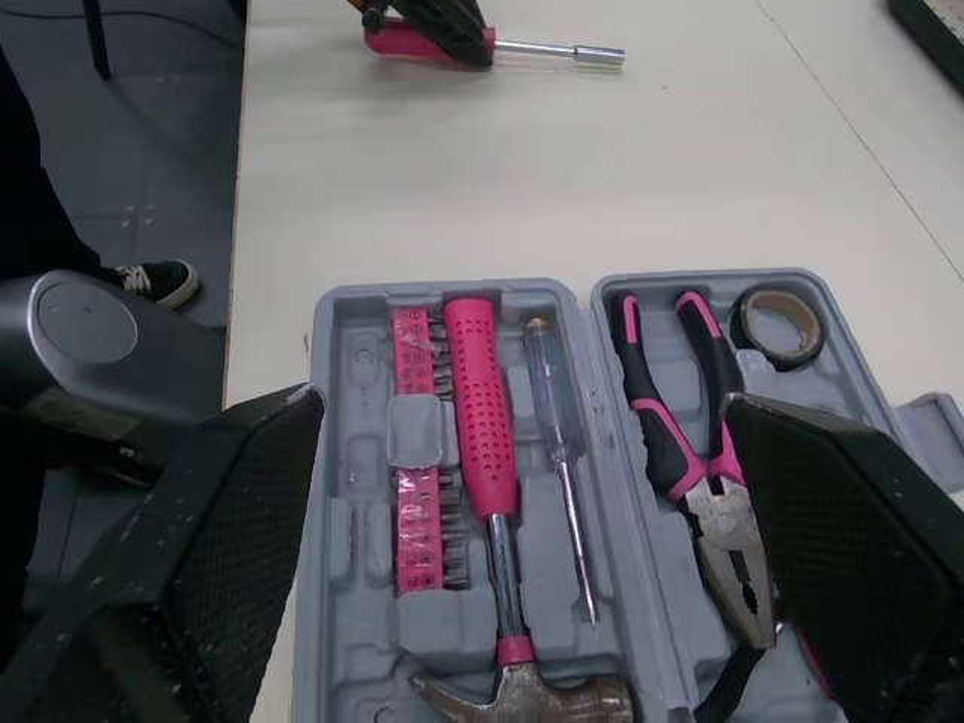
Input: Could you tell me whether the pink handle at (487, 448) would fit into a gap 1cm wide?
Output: No.
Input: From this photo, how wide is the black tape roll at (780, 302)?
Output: roughly 4.2cm
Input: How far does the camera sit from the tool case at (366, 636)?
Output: It's 20.2cm away.
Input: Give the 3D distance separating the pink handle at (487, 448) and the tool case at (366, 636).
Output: They're about 8.0cm apart.
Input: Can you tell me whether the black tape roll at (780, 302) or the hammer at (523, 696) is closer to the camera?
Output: The hammer, by the look of it.
